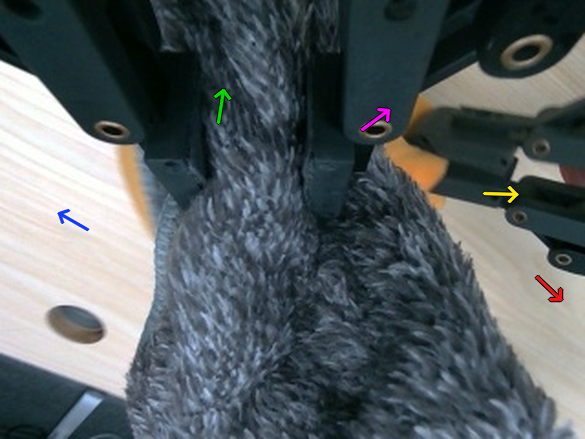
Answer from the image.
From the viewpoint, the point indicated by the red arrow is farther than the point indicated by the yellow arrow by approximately 15.7 centimetres.
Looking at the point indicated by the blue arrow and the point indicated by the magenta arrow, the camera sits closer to the point indicated by the magenta arrow.
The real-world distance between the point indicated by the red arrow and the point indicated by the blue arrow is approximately 37.9 centimetres.
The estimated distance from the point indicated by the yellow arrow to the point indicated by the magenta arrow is 10.6 centimetres.
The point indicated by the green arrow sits 7.6 centimetres from the camera.
